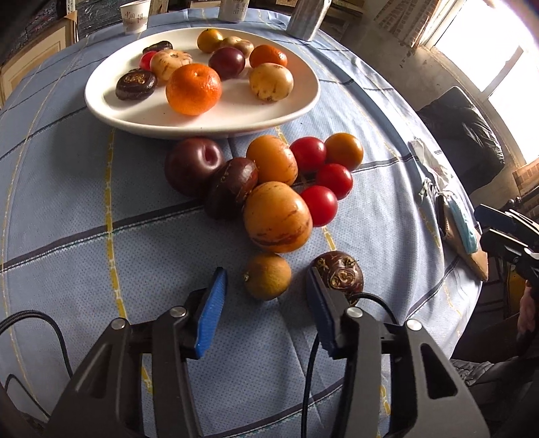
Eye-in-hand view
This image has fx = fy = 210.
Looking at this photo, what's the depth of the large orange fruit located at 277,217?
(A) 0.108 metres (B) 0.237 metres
(A)
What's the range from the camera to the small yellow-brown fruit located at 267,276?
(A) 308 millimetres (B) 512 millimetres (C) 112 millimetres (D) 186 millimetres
(C)
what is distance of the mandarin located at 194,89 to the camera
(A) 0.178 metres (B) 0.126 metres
(B)
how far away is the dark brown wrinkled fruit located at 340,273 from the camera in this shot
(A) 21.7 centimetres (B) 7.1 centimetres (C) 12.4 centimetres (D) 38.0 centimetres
(C)
